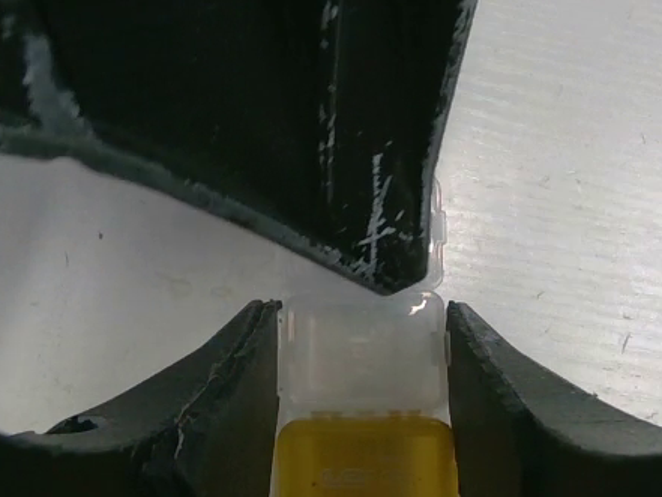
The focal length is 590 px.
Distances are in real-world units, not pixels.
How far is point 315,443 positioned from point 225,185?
0.07 metres

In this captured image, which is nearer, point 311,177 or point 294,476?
point 311,177

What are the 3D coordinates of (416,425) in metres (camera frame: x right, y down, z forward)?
(0.019, 0.039, 0.129)

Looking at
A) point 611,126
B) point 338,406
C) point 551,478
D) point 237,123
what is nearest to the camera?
point 551,478

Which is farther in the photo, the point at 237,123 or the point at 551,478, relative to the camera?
the point at 237,123

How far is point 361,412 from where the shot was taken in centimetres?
13.6

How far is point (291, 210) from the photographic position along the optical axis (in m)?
0.10

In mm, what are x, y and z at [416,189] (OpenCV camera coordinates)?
(17, -11, 114)

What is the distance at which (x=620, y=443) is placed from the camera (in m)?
0.06

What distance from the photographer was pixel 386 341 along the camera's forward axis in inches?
5.48

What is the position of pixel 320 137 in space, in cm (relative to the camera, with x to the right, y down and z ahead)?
(-0.2, -1.8, 9.7)

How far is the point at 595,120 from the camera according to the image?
0.522 ft

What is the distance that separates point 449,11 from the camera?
8.7 centimetres

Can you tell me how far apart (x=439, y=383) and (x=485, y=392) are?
4.1 centimetres

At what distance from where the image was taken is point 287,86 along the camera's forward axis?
0.09 meters

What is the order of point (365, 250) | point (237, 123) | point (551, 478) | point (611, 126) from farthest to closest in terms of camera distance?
point (611, 126)
point (365, 250)
point (237, 123)
point (551, 478)

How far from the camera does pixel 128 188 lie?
0.17 meters

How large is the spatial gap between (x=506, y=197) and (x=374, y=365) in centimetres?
6.0

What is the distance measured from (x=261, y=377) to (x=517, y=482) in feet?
0.18

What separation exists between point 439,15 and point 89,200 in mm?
125

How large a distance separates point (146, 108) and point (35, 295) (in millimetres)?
115

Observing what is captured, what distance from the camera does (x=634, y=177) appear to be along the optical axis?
0.511 ft

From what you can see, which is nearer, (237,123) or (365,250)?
(237,123)
